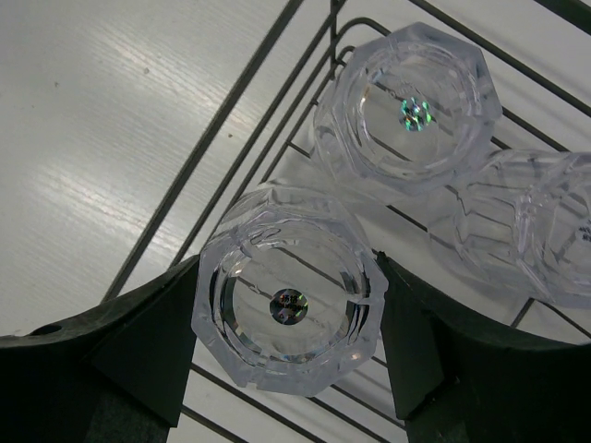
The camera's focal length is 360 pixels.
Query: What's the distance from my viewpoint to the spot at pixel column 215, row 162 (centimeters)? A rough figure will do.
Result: Approximately 25 cm.
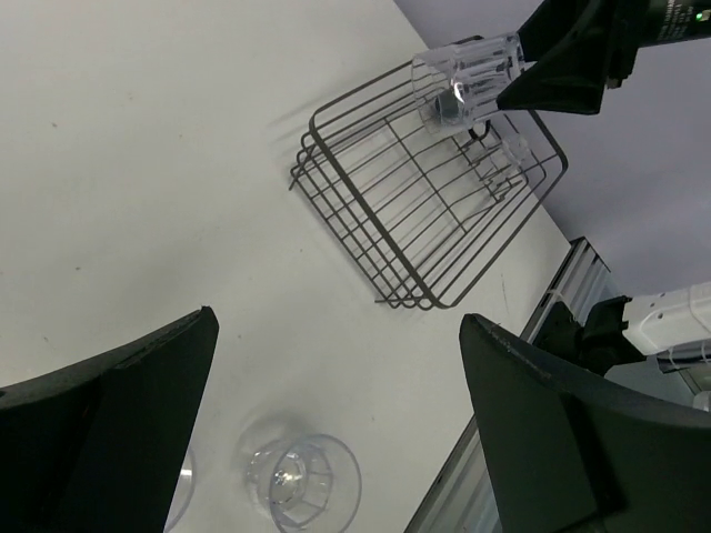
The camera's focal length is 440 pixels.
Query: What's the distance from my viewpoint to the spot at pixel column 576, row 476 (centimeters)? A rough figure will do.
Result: Approximately 7 cm.
